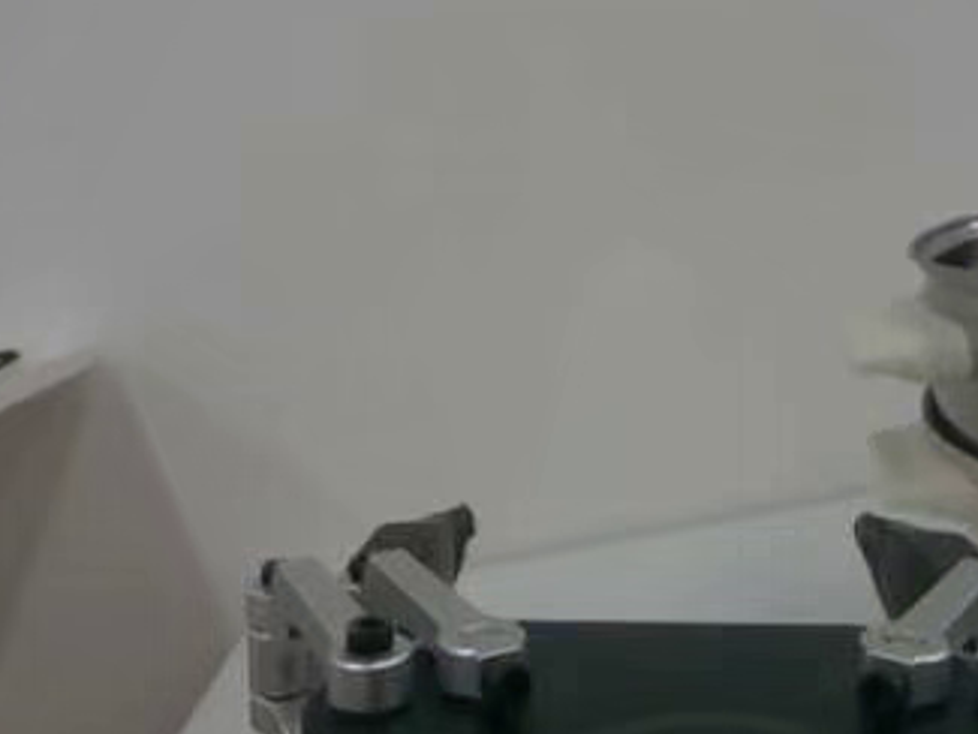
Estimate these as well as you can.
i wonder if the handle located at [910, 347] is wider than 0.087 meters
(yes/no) no
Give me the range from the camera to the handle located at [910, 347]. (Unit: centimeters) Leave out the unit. 38.7
